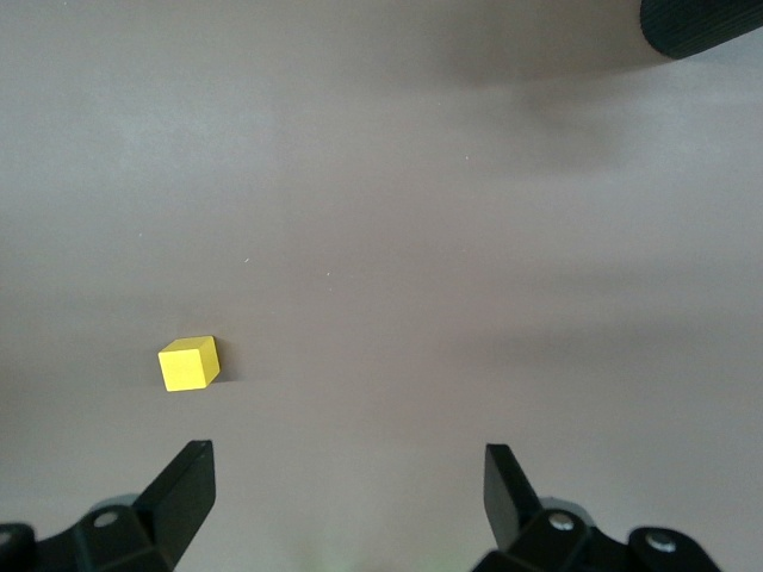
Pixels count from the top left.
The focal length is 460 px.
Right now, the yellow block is 16.9 in from the gripper tips.
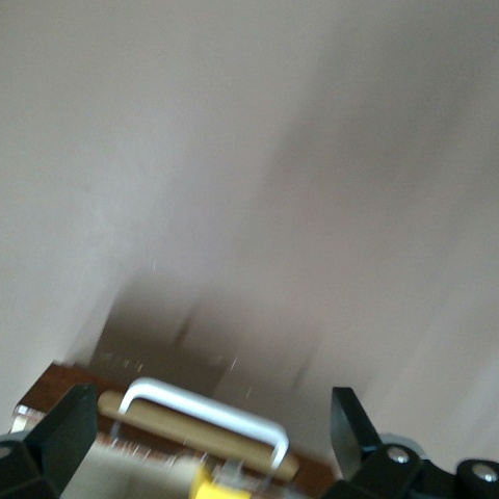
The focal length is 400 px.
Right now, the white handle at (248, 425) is 9.9 in from the gripper tips.
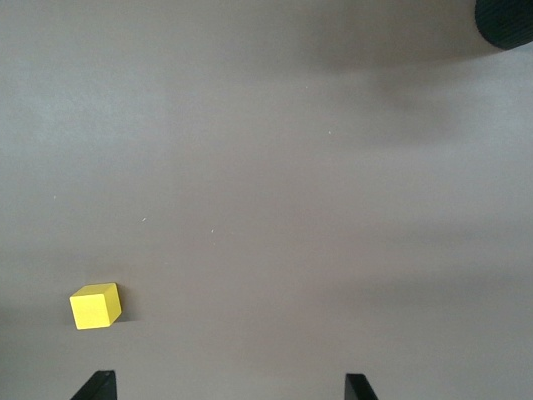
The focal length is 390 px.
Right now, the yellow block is 16.9 in from the gripper tips.
